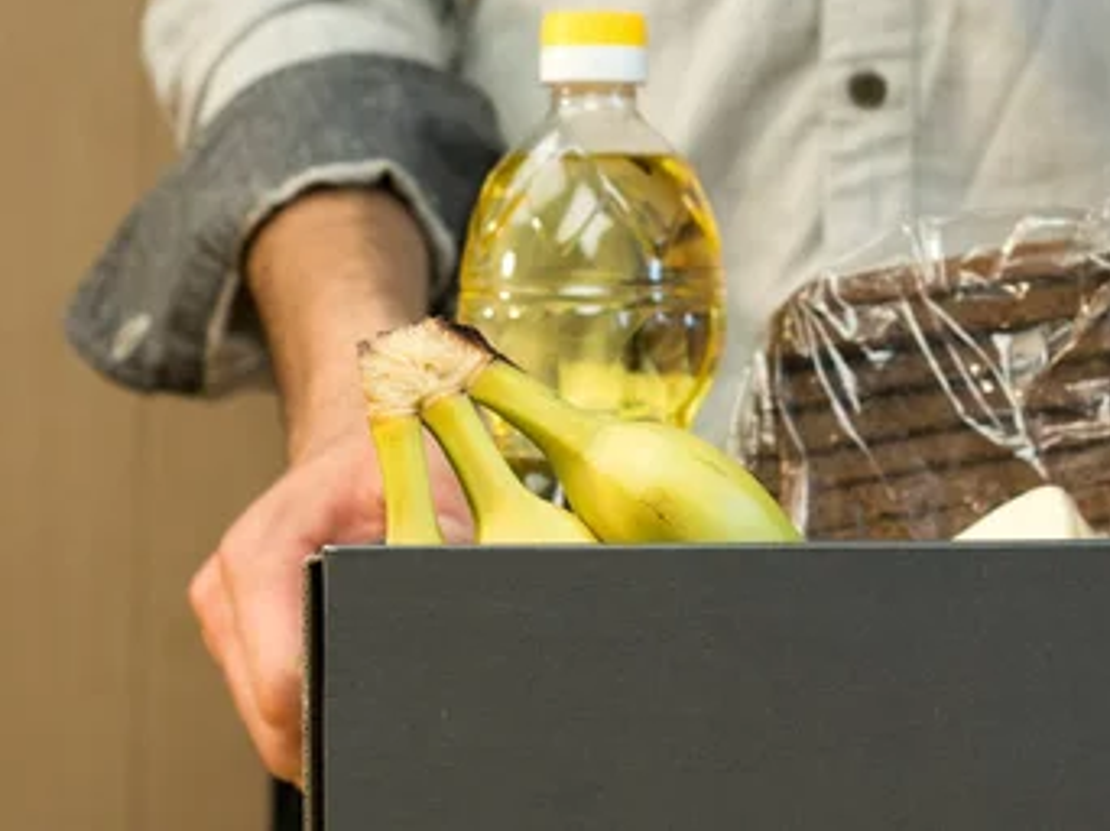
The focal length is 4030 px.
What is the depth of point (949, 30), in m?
1.48
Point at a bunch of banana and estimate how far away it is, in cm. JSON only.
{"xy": [572, 446], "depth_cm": 97.4}
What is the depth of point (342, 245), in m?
1.33
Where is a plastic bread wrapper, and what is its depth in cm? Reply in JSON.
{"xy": [991, 384], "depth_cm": 125.7}
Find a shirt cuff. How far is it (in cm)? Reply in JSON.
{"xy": [248, 180], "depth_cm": 135.9}
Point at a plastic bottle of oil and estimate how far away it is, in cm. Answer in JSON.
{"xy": [595, 245], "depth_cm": 129.7}
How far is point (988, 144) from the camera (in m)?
1.49
